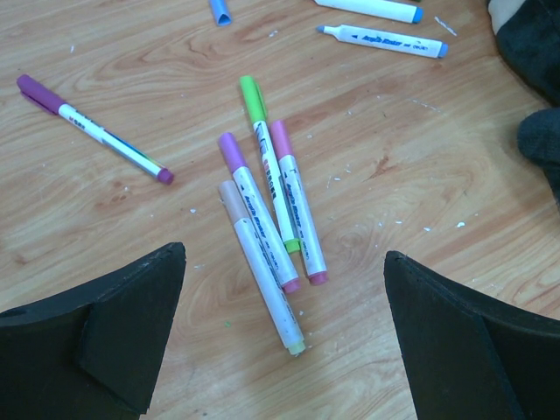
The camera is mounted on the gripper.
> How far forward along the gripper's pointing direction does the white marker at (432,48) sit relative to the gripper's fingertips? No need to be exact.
21 centimeters
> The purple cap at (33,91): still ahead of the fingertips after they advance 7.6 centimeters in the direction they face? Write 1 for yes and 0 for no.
1
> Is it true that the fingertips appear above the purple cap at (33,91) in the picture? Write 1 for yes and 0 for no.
0
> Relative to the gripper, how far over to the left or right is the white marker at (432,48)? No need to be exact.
Right 12 centimeters
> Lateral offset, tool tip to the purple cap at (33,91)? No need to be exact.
Left 19 centimeters
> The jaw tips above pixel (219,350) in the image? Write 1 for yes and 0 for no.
1
